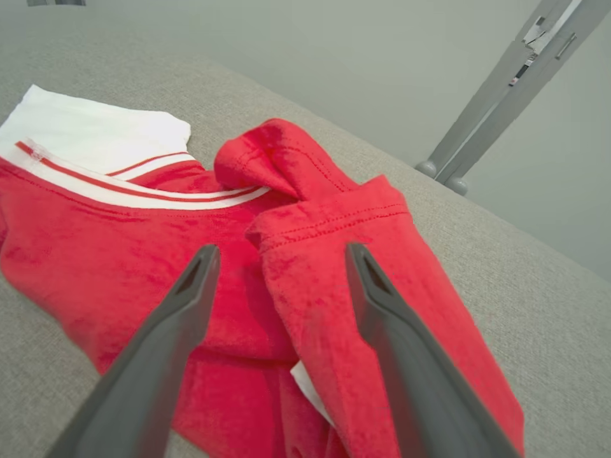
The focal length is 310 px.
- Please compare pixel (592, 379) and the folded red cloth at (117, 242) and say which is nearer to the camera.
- The folded red cloth at (117, 242)
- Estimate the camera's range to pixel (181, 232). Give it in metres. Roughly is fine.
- 0.18 metres
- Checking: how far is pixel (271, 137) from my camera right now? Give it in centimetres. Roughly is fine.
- 19 centimetres
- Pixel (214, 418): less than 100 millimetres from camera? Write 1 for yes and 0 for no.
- 0
